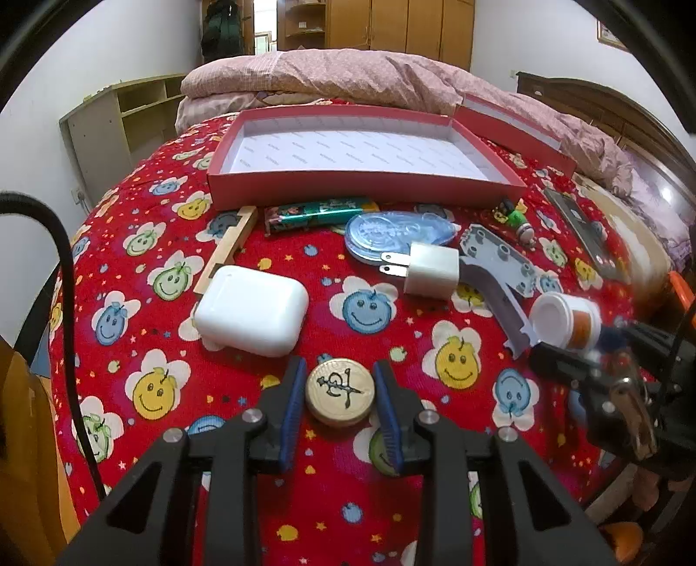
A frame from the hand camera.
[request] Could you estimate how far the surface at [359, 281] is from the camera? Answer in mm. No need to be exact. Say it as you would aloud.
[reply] One hundred fifty-seven millimetres.
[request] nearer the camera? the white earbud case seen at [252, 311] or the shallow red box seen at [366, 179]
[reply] The white earbud case.
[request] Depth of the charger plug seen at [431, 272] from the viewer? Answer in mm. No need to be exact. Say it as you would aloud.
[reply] One hundred thirty-four millimetres.
